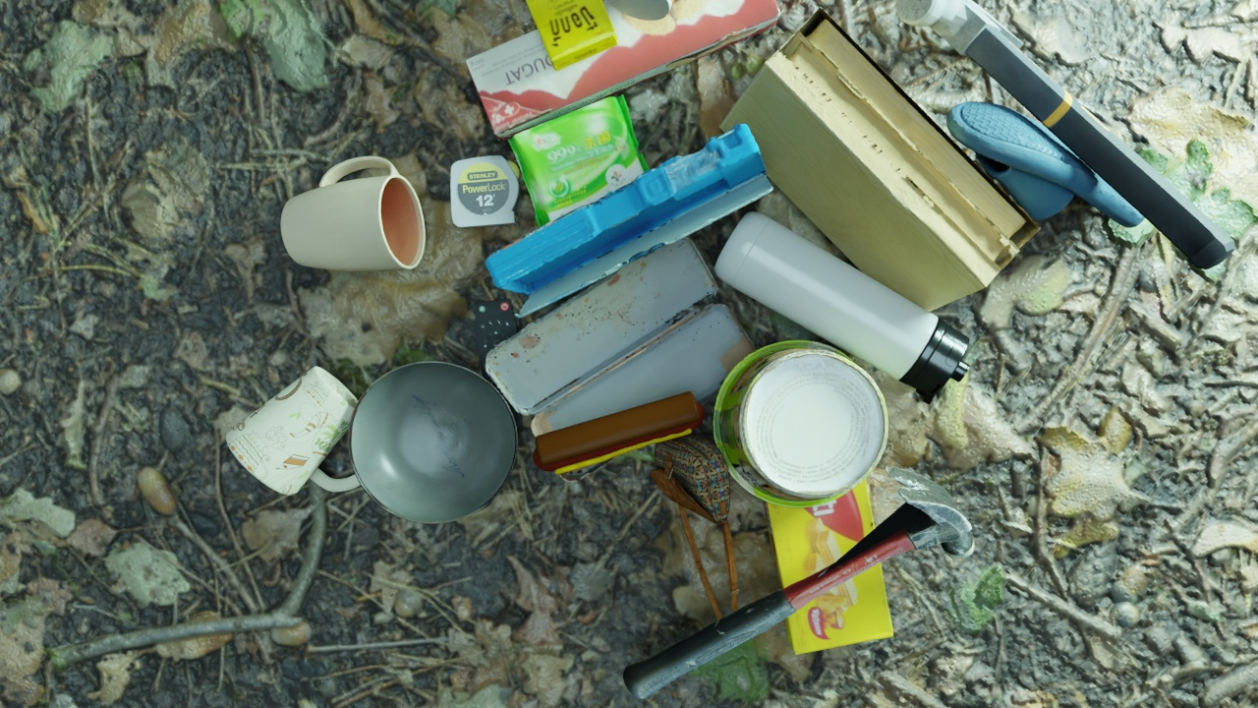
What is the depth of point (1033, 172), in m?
0.74
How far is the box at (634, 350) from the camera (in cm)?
81.7
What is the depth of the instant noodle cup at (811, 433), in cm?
75.3
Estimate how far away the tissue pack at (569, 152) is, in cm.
81.5
